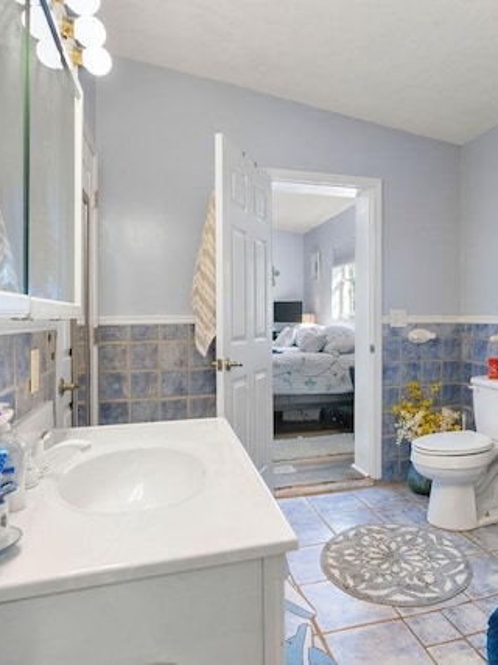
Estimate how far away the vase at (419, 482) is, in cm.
297.5
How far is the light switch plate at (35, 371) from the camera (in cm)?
131.2
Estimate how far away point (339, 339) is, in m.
4.93
